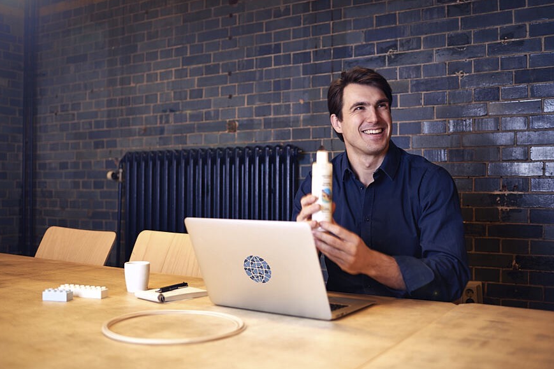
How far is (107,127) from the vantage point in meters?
5.05

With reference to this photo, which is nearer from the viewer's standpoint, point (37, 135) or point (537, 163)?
point (537, 163)

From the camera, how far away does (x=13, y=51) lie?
5.54 metres

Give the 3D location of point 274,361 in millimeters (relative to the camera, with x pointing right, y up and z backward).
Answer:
(-5, -318, -967)

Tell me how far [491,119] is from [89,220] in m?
3.68

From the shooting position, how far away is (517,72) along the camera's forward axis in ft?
10.7

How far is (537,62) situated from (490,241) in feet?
3.63

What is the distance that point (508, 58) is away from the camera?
3.27 m

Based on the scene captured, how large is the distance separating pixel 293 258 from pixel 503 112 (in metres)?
2.56

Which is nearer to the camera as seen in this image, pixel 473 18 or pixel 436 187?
pixel 436 187

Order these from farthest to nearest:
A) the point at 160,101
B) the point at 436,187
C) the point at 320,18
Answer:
the point at 160,101 → the point at 320,18 → the point at 436,187

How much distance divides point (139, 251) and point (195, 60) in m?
2.52

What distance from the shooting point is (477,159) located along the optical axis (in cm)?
336

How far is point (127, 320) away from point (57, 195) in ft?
14.8

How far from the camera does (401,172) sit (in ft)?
6.83

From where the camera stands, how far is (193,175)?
439cm

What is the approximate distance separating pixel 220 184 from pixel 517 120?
7.17ft

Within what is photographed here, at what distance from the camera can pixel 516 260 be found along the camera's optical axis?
3258 millimetres

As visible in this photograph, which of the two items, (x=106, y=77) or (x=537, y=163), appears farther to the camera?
(x=106, y=77)

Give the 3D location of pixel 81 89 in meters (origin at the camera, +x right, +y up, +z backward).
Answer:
(-1.90, 0.92, -5.24)

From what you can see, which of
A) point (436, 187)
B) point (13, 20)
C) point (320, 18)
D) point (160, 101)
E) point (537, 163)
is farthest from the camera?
point (13, 20)

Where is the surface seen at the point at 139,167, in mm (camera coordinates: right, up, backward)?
(-1195, 150, -4712)

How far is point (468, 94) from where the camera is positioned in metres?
3.39
